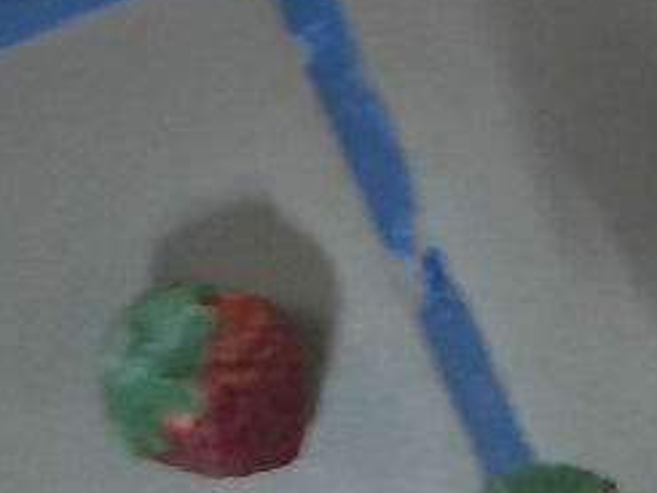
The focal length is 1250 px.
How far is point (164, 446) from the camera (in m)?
0.192
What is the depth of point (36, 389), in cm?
22.4
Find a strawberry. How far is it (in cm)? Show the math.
Position in the image: (207, 381)
Edges: (103, 380), (309, 380)
Size in the image = 309 − 103 = 206 px
True size ≈ 3.2 cm
Depth = focal length × true size ÷ size in the image = 1250 × 3.2 ÷ 206 = 19.4 cm
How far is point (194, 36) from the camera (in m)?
0.206
